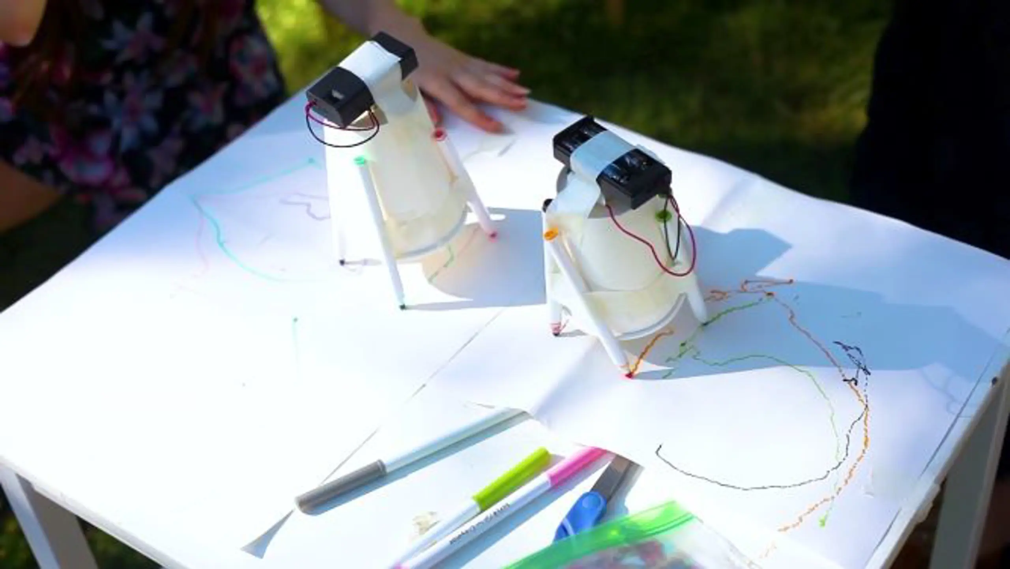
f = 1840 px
[request] Report the depth value at the red wire at 653,248.
[reply] 102.5 cm
[request] the depth at the black battery pack at 619,172?
[reply] 99.4 cm
[request] With the gripper opened to 1 cm, will the black battery pack at 619,172 fit between the fingers? Return a boolean.
[reply] false
